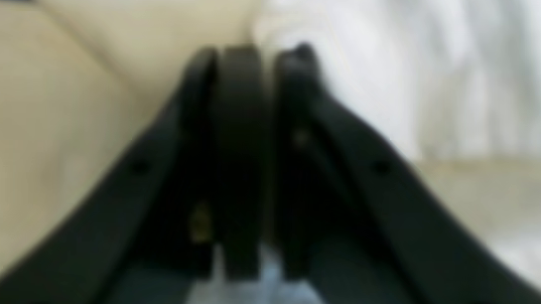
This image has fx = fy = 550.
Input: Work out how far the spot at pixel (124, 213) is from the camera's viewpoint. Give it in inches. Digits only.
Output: 3.0
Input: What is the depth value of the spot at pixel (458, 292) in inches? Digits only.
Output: 2.5
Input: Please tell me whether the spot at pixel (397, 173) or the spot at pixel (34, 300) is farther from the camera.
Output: spot at pixel (397, 173)
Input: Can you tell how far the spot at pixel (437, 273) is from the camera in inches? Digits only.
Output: 2.6
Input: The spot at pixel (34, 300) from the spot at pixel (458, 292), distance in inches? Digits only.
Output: 1.9
